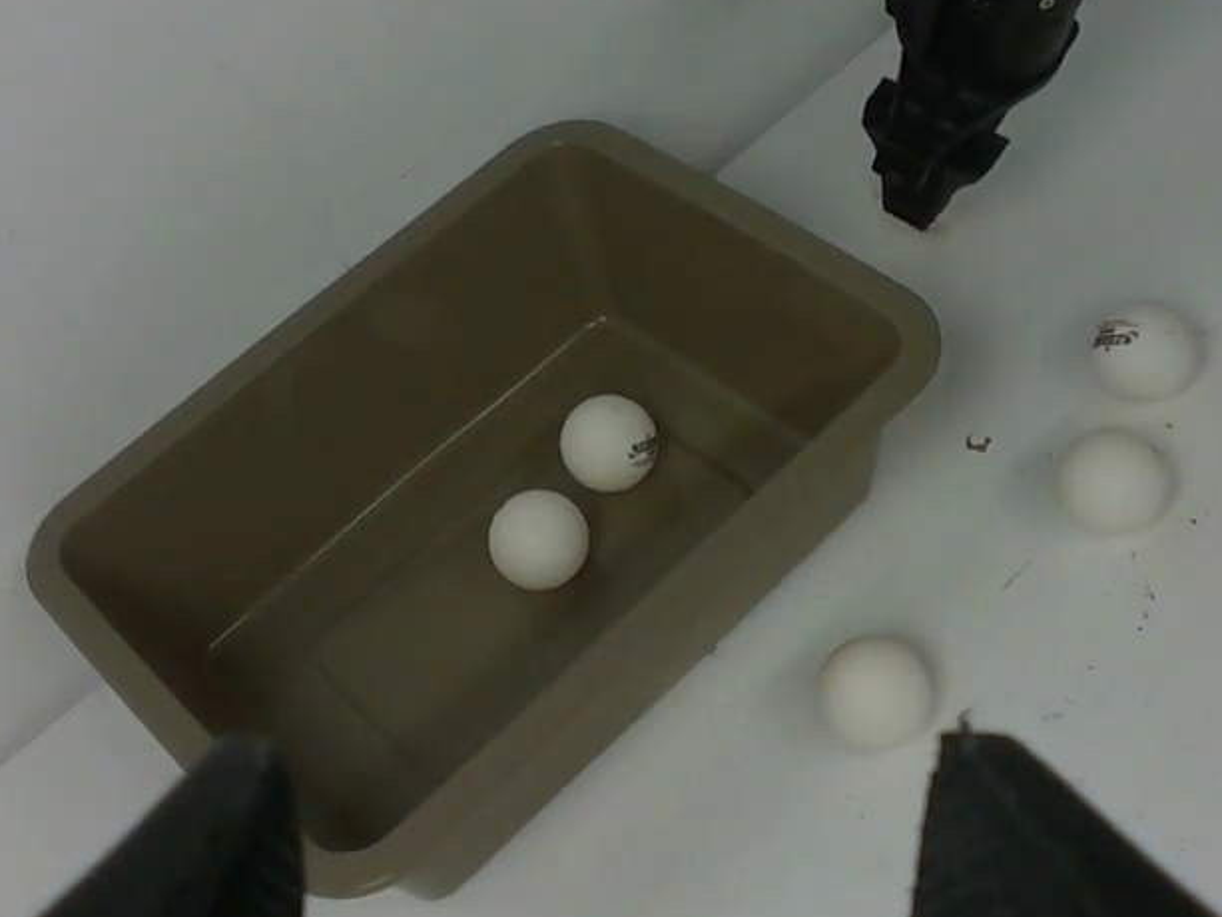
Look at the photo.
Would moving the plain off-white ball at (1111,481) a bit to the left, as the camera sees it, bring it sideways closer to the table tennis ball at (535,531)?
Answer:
Yes.
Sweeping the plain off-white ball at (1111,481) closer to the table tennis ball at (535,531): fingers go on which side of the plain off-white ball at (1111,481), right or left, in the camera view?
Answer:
Right.
